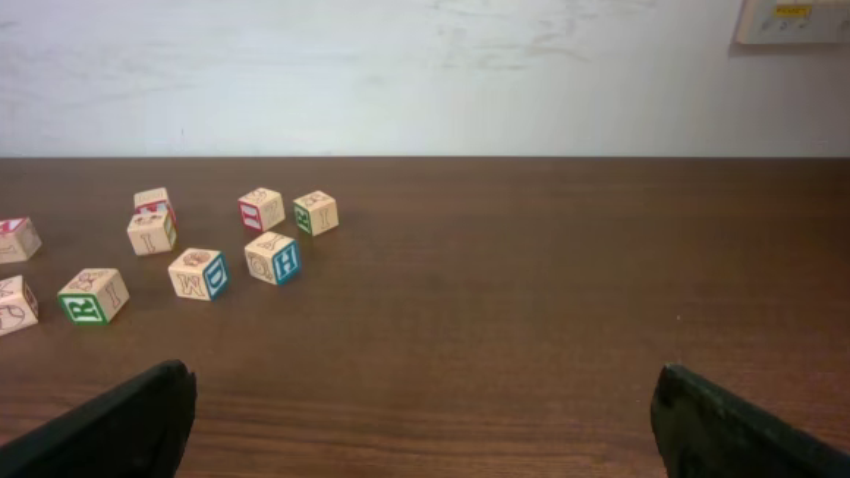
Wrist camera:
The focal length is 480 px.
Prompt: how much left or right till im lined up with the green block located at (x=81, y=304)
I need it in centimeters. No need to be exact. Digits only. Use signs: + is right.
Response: -25

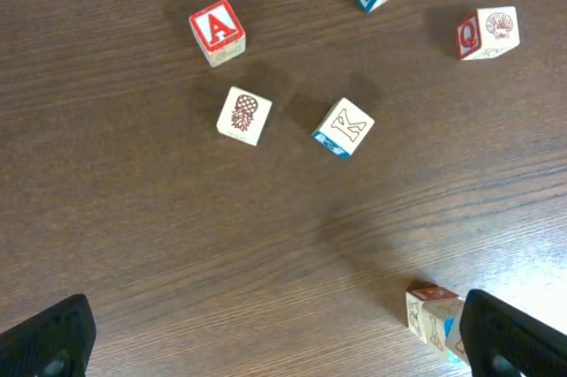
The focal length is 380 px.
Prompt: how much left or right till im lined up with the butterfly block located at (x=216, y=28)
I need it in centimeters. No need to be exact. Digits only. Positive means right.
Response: -4

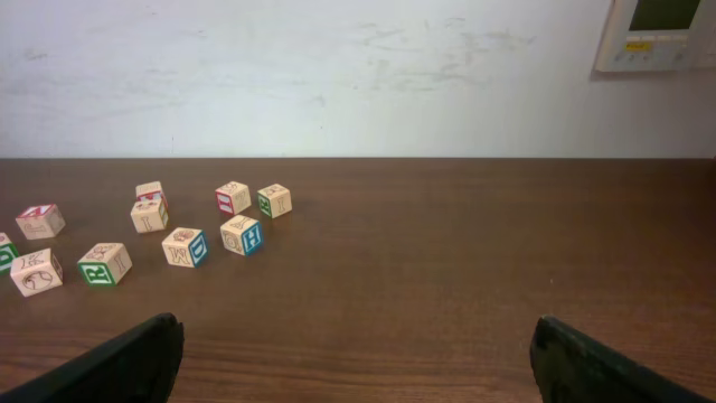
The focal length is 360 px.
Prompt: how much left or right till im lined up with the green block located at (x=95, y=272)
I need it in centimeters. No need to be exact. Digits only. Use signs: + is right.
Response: -26

